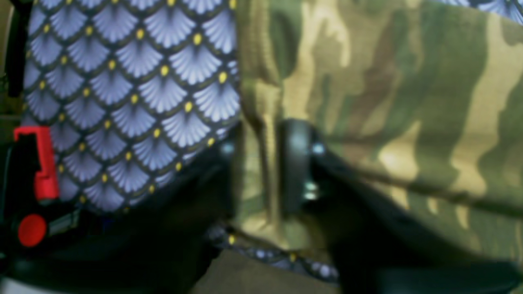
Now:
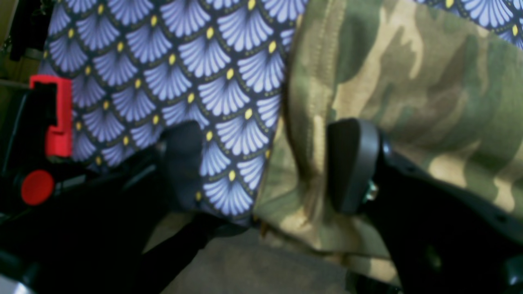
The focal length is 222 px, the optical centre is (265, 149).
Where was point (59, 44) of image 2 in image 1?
[34, 96]
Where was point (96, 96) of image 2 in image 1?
[72, 140]
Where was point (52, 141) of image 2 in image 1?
[40, 186]
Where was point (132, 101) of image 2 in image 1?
[105, 140]
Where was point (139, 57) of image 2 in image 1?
[105, 100]
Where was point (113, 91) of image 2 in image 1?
[86, 133]
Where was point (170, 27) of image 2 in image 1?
[127, 69]
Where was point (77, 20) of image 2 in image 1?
[46, 72]
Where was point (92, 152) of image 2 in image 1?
[76, 192]
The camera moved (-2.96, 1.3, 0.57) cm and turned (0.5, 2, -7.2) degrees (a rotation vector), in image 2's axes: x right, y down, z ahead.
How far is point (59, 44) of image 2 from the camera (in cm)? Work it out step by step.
Same point in image 1: (34, 96)
Lens distortion: too large to triangulate
Depth by eye ~ 15.3 cm
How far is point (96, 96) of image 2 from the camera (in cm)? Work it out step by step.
Same point in image 1: (72, 140)
Lens distortion: small
Corrected for the turn = (72, 140) rotated by (-0.5, -2, 7.2) degrees = (61, 116)
Disparity in x = 61 - 96 = -35 px
Pixels from centre = 61 - 265 = -204 px
Depth = (focal length * move right - pixels from centre * move ahead) / disparity = (222 * (-2.96) - (-204) * 0.57) / (-35) = (-657.12 - (-116.28)) / (-35) = -540.84 / (-35) = 15.5 cm
